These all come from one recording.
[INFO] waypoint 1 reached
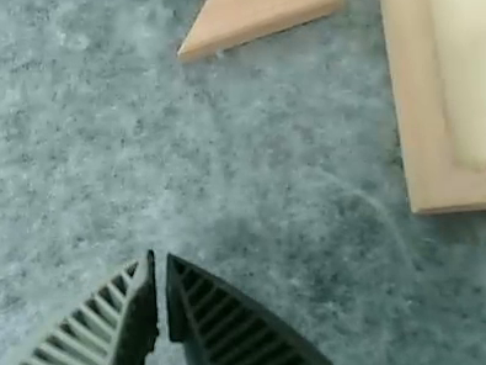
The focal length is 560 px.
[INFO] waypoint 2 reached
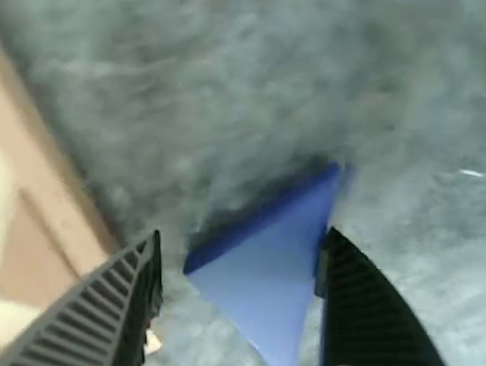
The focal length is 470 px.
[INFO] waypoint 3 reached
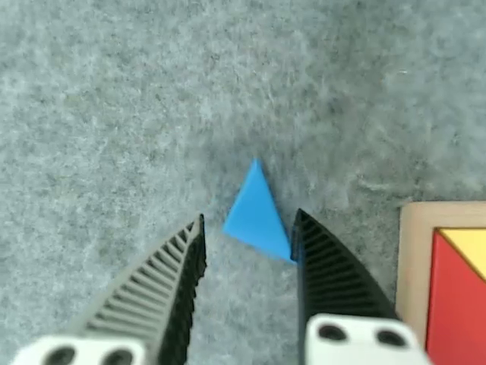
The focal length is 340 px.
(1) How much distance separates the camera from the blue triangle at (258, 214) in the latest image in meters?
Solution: 0.139 m
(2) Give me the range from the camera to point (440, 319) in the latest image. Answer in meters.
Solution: 0.140 m
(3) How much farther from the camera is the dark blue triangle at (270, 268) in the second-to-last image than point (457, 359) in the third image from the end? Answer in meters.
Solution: 0.029 m
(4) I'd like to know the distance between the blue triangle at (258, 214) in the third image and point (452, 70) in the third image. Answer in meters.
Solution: 0.102 m
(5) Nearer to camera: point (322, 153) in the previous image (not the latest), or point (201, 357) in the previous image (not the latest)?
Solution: point (322, 153) in the previous image (not the latest)
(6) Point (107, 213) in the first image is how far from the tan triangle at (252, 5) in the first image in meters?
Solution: 0.044 m
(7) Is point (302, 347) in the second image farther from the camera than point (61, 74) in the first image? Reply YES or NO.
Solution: YES
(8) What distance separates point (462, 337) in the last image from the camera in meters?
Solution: 0.139 m
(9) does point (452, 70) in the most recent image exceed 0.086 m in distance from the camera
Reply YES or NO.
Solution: YES
